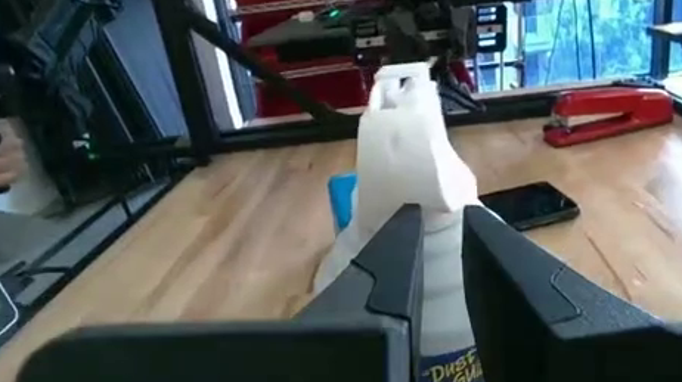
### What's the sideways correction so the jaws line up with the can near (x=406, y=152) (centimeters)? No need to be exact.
left: 1

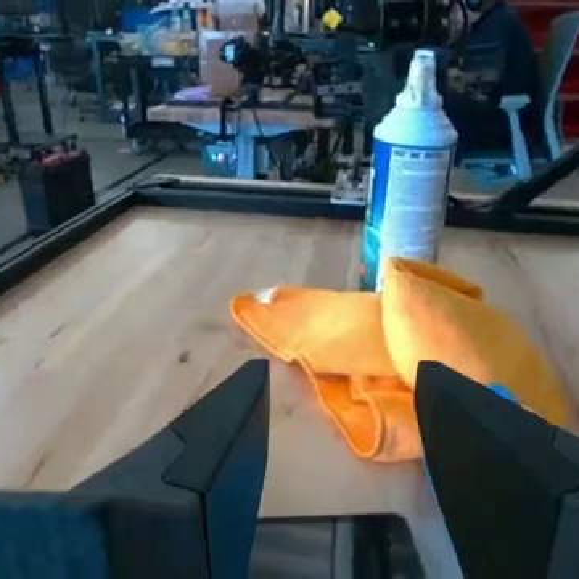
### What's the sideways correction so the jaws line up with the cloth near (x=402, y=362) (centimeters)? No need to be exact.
right: 6

